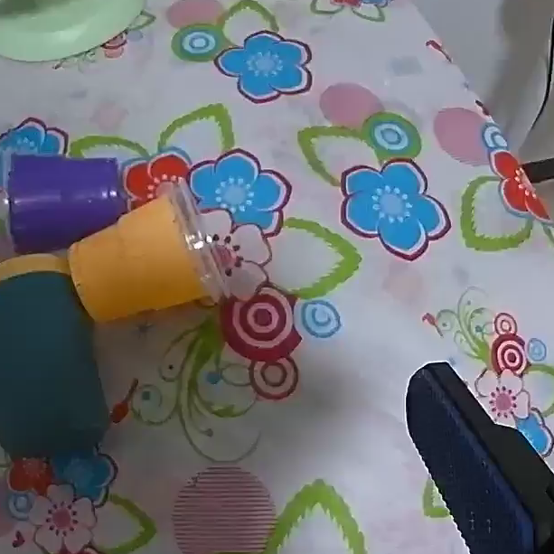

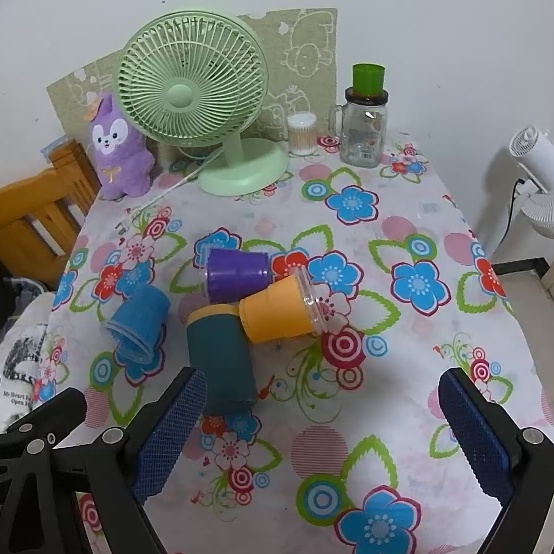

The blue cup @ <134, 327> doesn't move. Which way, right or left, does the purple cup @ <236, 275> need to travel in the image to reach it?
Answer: Left.
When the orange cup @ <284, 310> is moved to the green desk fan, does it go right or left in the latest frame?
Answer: Left.
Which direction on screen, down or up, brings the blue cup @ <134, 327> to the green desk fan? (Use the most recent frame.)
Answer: Up.
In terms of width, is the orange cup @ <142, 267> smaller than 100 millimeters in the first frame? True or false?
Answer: True.
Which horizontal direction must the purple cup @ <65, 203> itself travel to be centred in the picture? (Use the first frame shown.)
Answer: Right.
